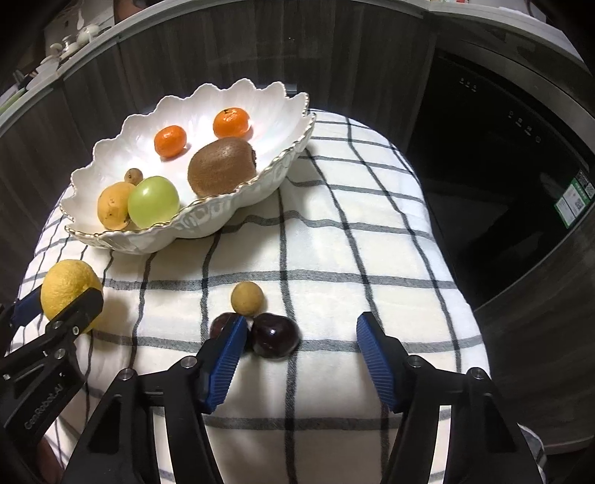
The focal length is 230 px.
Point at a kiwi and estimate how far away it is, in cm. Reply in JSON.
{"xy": [226, 164], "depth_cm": 16.6}
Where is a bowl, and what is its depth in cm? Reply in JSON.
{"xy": [282, 123], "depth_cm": 22.7}
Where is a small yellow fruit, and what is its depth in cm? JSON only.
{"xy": [246, 295], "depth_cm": 14.1}
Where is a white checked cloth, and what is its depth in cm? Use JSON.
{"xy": [341, 242], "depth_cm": 18.5}
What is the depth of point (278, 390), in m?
0.125
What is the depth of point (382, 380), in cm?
7.5
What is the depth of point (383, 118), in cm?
64.8
